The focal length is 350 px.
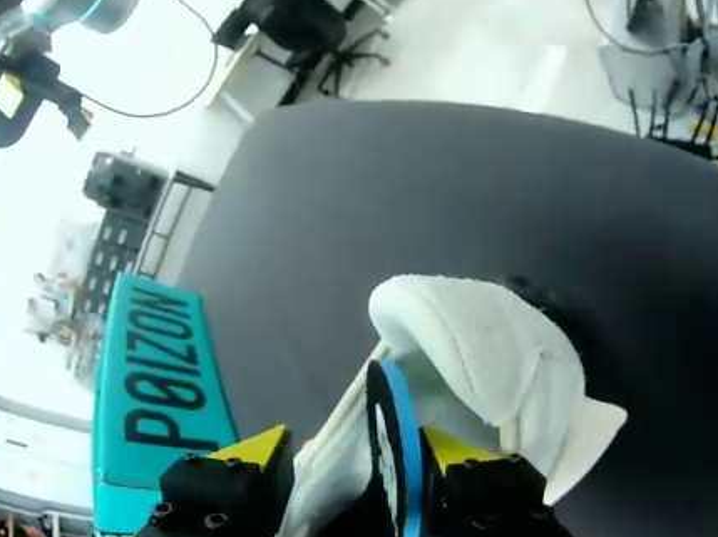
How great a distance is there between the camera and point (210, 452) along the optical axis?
30.8 cm

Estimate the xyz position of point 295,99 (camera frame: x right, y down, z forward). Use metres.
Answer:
(-0.542, -1.470, 2.779)

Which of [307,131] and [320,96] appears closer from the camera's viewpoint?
[307,131]

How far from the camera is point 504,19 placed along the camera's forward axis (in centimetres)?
133.5

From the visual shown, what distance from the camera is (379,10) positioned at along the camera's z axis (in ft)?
7.329

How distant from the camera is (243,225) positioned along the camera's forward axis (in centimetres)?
52.9

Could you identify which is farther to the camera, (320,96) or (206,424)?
(320,96)

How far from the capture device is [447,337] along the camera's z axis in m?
0.081

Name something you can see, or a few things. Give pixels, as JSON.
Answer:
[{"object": "blue insole", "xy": [392, 462]}]

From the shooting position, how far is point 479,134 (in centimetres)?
23.6

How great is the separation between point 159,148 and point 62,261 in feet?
3.920

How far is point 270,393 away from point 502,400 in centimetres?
29.0

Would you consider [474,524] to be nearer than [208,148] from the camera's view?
Yes

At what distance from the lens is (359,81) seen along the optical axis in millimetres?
2143

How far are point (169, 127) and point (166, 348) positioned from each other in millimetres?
2624

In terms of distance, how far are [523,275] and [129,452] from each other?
35.4cm

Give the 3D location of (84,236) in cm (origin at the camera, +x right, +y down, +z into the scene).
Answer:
(-206.6, -28.8, 207.7)

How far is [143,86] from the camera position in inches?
82.69
